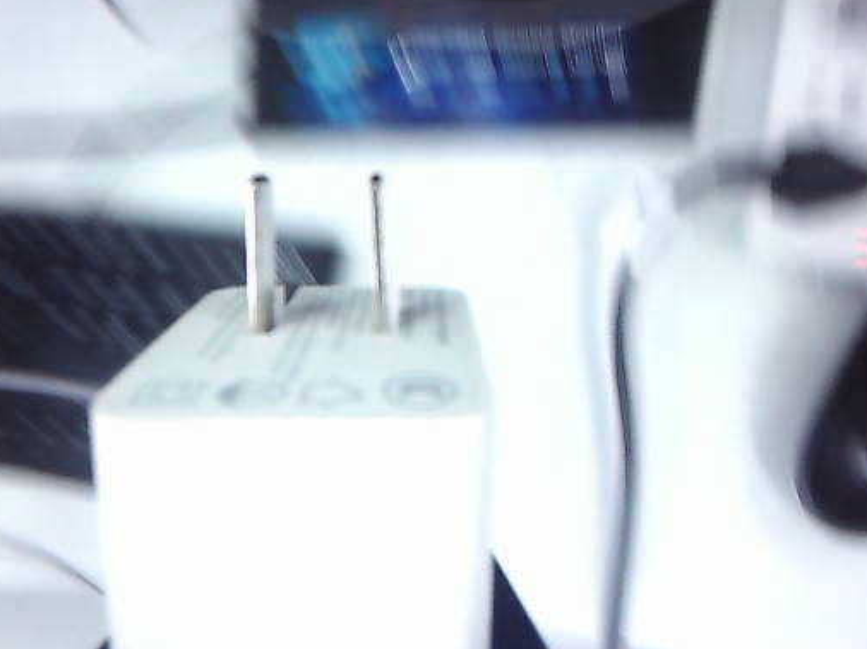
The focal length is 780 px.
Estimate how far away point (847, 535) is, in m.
0.32
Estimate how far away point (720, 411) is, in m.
0.35
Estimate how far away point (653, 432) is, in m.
0.35
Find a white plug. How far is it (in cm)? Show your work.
Location: (290, 452)
Endpoints: (93, 424), (487, 420)
Size in the image = sqrt((487 - 93)^2 + (424 - 420)^2) = 394 px
Real size: about 3.5 cm
Distance from the camera = focal length * real size / size in the image = 780 * 3.5 / 394 = 6.9 cm
